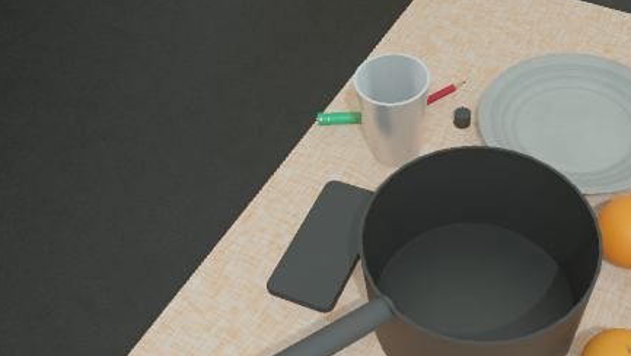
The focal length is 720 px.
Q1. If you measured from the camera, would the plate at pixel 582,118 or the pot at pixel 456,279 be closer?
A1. The pot.

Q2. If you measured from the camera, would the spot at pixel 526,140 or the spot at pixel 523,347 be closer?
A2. The spot at pixel 523,347.

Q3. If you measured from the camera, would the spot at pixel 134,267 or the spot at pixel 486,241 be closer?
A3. The spot at pixel 486,241.

